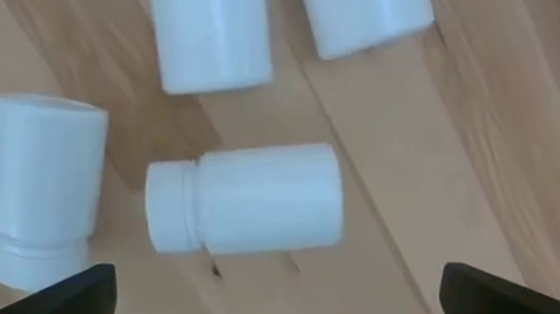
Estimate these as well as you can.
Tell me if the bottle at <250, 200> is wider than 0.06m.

no

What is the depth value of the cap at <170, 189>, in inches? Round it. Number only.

6

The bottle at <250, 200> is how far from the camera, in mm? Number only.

158

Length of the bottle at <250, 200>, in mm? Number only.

70

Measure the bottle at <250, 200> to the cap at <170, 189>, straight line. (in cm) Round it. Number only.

3

